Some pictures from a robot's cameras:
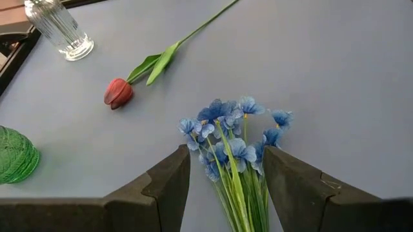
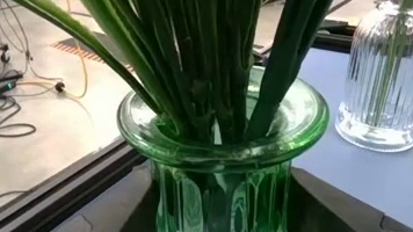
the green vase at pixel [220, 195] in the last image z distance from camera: 3.3 inches
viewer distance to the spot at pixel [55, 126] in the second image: 81.8 inches
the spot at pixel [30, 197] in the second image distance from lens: 9.2 inches
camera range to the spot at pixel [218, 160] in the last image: 3.1 inches
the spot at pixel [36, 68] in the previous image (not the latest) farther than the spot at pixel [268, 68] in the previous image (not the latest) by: 4.9 inches
